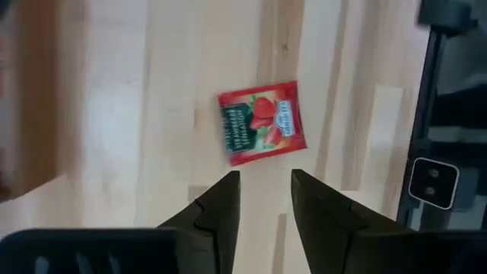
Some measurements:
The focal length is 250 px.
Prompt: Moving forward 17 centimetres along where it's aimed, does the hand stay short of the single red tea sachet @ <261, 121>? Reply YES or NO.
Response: NO

